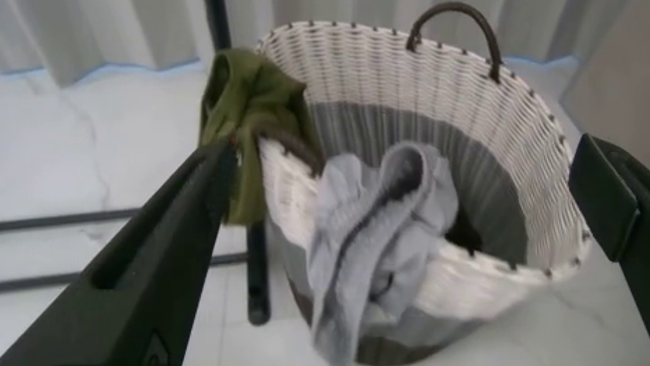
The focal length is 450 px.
Query: how far away is point (339, 347) from the camera in this shot
Result: 478 mm
Query: what is distance of point (158, 17) to the camera
Result: 1265 mm
Query: What's the length of the vector from point (158, 17) to point (327, 239)?
Result: 1065 mm
Query: Between point (43, 101) and point (419, 331), which is further from where the shot was taken?
Result: point (43, 101)
